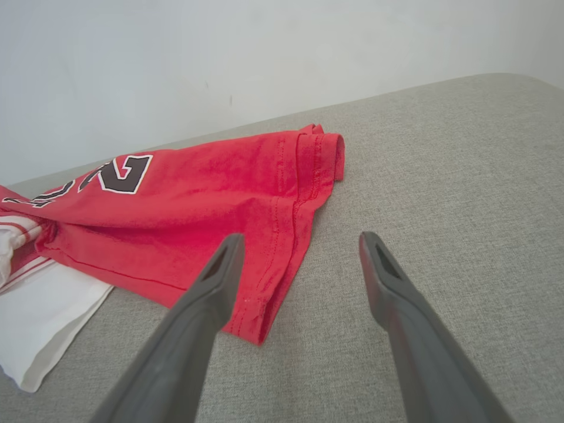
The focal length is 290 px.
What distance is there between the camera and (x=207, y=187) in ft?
0.836

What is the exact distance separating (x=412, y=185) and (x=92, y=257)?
0.847 feet

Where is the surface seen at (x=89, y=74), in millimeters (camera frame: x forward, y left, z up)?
(575, 355, 252)

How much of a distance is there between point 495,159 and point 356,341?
19.4cm

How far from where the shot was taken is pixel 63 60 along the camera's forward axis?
563 mm

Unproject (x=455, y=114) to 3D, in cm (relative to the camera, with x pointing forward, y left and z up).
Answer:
(30.0, -18.9, 10.7)

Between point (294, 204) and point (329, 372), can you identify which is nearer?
point (329, 372)

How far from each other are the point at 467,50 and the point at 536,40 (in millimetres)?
134

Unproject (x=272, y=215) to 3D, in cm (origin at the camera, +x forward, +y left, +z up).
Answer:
(21.5, 0.7, -0.3)

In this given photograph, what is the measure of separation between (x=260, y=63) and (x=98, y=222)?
429 millimetres

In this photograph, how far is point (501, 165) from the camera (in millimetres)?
215

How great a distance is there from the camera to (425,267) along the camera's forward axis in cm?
16.6

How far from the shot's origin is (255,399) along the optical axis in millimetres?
142

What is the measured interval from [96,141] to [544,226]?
29.62 inches

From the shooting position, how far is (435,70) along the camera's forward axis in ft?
1.758

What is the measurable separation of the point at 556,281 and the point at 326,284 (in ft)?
0.427

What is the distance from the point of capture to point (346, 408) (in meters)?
0.128

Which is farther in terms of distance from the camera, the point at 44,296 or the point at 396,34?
the point at 396,34

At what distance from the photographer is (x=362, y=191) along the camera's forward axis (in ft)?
0.759

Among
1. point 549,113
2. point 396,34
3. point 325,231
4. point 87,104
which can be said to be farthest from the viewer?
point 87,104

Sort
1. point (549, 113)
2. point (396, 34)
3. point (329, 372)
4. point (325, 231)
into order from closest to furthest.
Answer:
1. point (329, 372)
2. point (325, 231)
3. point (549, 113)
4. point (396, 34)

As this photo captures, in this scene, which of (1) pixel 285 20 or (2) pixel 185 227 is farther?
(1) pixel 285 20

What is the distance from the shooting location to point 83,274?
23.4cm
